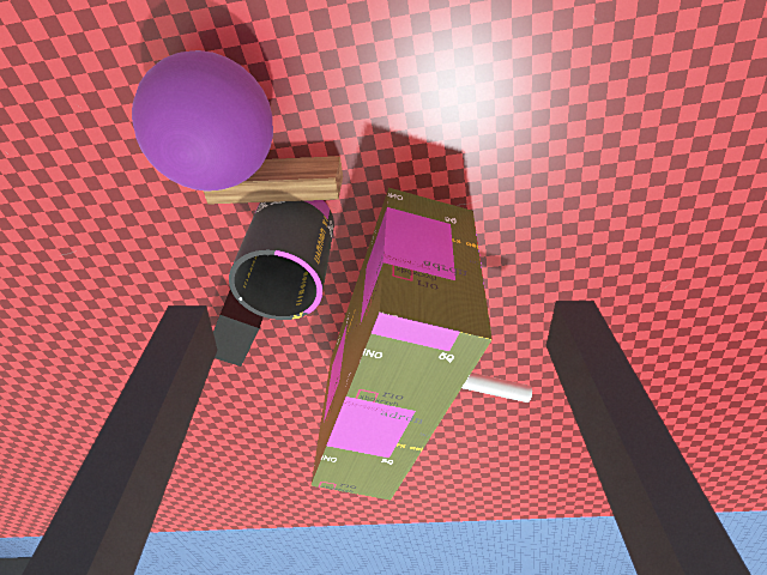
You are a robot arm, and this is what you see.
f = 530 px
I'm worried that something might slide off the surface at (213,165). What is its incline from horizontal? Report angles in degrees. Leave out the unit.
23
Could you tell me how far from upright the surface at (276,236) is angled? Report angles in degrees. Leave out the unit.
1
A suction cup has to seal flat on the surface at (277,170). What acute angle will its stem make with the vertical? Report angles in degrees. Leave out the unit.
90
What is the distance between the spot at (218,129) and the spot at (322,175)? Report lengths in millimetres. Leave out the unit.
71
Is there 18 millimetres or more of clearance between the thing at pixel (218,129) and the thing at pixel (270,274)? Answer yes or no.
yes
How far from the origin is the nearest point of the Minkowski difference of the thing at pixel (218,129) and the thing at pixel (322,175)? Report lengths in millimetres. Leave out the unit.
5
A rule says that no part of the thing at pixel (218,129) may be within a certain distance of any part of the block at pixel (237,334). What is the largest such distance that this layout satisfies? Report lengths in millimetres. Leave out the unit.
111
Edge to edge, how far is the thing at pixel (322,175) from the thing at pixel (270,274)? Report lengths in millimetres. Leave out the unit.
6
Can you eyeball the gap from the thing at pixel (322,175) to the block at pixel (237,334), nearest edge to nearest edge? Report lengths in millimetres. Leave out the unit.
89
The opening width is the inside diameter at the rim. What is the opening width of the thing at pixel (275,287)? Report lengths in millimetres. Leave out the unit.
47
